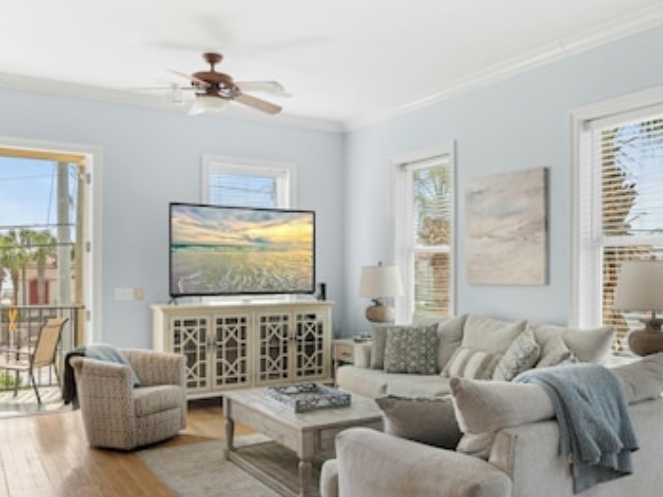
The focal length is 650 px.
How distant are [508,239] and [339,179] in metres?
2.67

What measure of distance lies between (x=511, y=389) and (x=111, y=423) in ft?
11.0

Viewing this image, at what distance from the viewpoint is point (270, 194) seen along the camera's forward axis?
6.80 metres

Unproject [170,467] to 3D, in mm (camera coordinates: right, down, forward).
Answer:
(-1004, 1386, 4184)

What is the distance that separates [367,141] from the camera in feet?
22.1

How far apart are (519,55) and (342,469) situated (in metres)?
3.46

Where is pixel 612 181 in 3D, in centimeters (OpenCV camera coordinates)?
(189, -45, 419)

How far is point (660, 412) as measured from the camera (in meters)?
2.33

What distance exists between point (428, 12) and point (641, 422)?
274cm

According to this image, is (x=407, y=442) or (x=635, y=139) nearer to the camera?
(x=407, y=442)

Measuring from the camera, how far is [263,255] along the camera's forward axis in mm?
6374

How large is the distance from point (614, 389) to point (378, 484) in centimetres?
88

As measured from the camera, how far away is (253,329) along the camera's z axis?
6047 millimetres

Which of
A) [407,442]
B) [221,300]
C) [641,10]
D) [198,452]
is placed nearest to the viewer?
[407,442]

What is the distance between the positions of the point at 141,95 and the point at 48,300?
266 cm

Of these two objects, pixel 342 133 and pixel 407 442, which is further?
pixel 342 133

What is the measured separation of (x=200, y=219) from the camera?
612cm

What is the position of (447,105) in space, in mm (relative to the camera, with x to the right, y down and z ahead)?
(1015, -1242, 5588)

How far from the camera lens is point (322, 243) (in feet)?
22.9

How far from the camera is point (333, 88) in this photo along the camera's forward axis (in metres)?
5.67

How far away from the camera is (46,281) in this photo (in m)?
7.29

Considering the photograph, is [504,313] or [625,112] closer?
[625,112]

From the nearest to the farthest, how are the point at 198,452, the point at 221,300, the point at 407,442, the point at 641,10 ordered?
1. the point at 407,442
2. the point at 641,10
3. the point at 198,452
4. the point at 221,300
